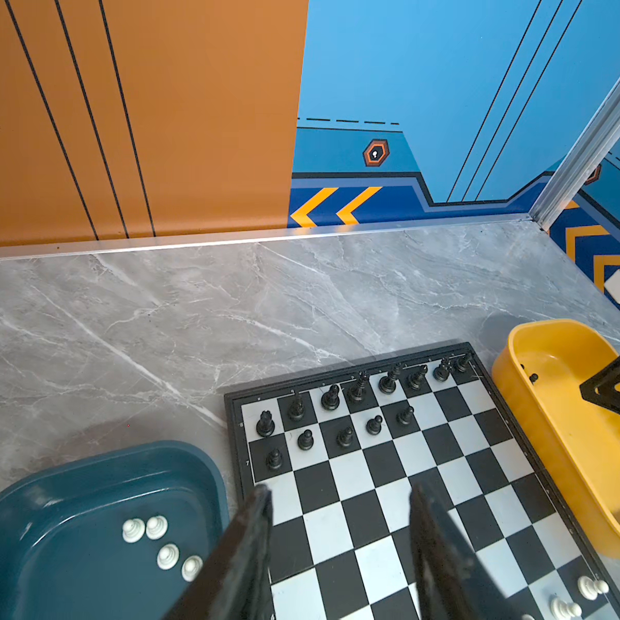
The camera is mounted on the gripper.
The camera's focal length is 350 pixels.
Gust hitting the white pawn at (x=593, y=586) on its outward-facing side: would it move right or left in the photo? Answer: left
To hold on to the dark teal plastic tray at (x=39, y=558) for as long as possible while panning, which way should the camera go, left or right? Answer: left
Which side should I shove the white pawn at (x=593, y=586) from, left or right, so it slides out of the frame across the more distant side edge? Answer: right
